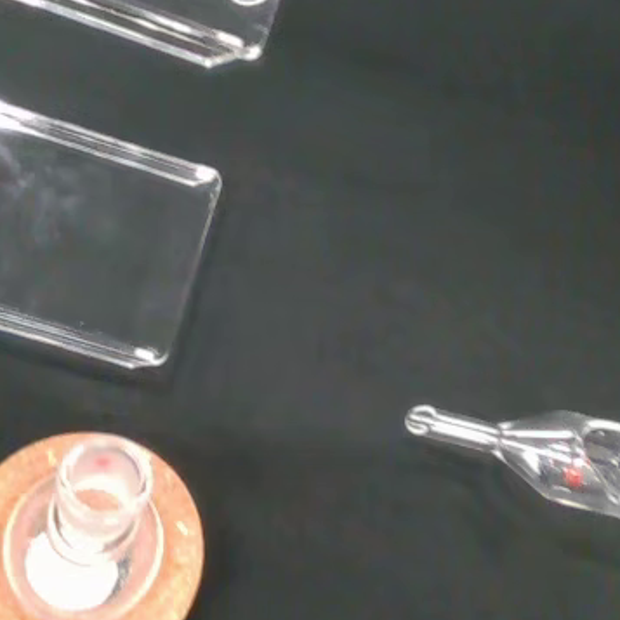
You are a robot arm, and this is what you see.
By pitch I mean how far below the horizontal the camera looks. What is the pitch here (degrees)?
60
